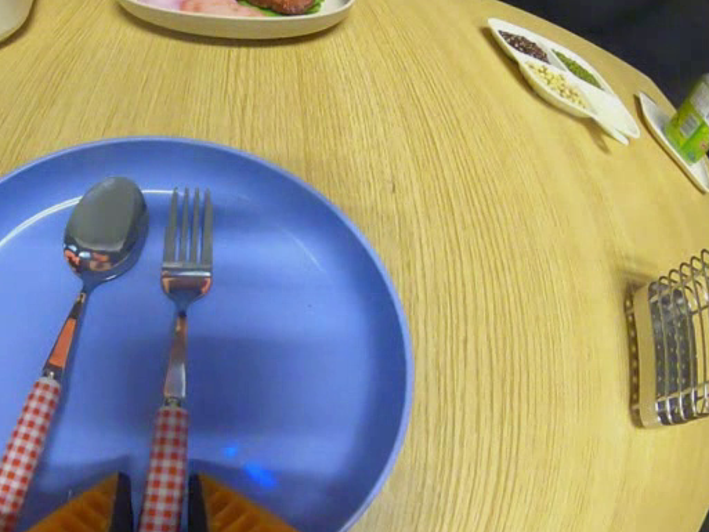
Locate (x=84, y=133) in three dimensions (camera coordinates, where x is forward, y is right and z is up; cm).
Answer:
(21.2, -14.2, 9.1)

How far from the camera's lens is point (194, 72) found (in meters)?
0.259

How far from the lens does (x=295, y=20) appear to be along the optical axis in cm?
26.6

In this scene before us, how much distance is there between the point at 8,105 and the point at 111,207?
0.474 ft

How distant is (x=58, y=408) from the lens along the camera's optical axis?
0.137 metres

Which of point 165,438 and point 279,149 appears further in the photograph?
point 279,149

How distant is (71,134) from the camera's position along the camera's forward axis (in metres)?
0.209

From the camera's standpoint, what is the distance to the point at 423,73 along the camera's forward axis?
0.319 m

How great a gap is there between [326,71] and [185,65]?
3.75 inches

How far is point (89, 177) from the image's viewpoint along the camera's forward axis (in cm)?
17.7

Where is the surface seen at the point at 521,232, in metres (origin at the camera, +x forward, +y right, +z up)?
(0.265, 0.105, 0.024)

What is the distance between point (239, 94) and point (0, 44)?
20.8 centimetres

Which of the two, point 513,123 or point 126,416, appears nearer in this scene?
point 126,416

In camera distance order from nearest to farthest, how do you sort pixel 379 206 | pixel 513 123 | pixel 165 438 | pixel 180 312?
pixel 165 438 < pixel 180 312 < pixel 379 206 < pixel 513 123

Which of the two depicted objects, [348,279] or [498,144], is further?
[498,144]

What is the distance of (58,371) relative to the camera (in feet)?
0.431

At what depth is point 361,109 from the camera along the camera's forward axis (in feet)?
0.909

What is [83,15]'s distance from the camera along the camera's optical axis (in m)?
0.272

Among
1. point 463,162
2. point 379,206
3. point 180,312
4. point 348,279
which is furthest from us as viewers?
point 463,162

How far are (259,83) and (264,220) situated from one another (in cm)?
12.9

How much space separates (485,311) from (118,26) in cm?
33.4

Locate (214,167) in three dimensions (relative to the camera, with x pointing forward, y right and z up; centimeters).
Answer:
(19.4, -6.0, 5.2)

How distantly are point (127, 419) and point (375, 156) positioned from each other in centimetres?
20.3
